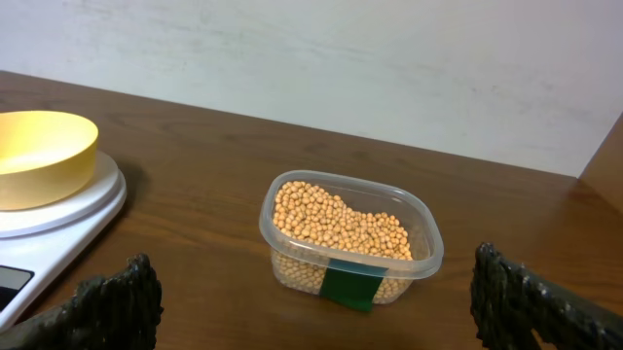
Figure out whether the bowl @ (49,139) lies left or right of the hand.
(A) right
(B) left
B
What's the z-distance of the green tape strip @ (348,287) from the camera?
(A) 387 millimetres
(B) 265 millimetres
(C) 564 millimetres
B
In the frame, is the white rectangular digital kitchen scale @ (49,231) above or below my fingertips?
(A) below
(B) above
B
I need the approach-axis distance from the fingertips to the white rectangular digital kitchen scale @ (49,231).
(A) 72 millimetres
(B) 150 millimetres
B
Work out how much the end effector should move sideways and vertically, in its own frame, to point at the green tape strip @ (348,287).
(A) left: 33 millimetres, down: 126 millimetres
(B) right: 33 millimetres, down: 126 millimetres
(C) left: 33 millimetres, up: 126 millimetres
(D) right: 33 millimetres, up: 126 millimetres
B
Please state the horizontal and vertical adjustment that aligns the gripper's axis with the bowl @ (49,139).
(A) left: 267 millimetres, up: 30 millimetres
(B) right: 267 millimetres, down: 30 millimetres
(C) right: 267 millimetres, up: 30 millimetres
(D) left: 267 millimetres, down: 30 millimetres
D
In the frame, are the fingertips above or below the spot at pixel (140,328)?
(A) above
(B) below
A
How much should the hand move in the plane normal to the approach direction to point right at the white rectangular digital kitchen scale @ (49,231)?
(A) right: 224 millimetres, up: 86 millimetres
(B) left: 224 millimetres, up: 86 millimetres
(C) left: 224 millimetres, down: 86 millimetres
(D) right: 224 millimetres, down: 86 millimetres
C
